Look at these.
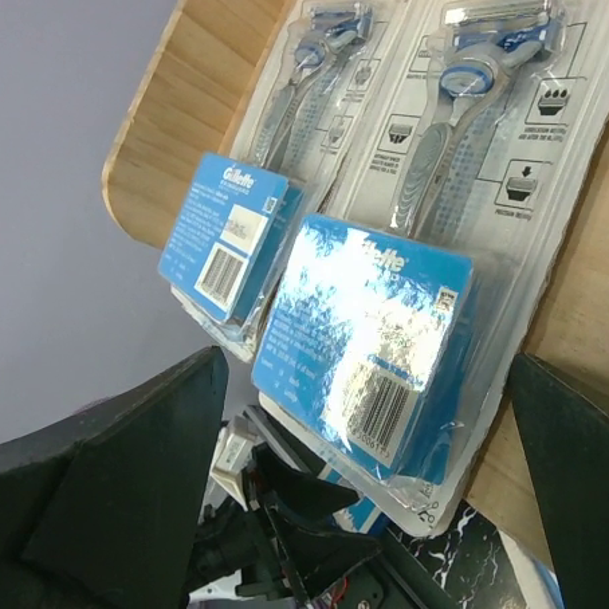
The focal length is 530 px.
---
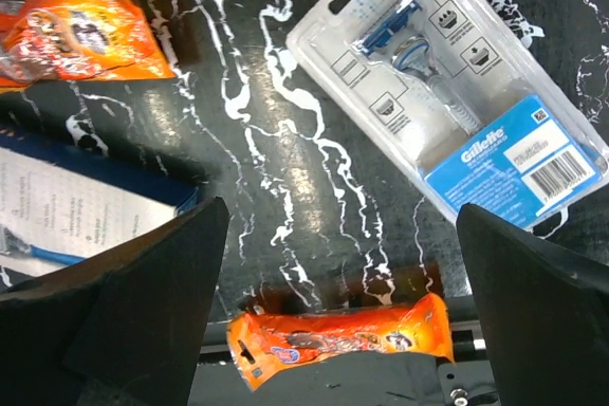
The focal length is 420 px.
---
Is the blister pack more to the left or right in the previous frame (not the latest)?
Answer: right
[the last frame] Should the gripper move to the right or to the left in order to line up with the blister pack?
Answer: right
